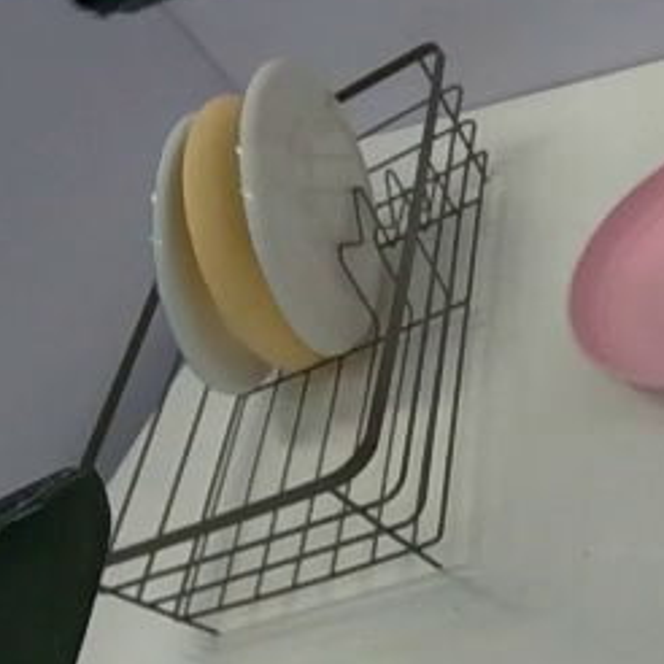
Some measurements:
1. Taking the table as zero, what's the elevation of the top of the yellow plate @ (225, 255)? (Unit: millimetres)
196
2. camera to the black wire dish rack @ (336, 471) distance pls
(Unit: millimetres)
527
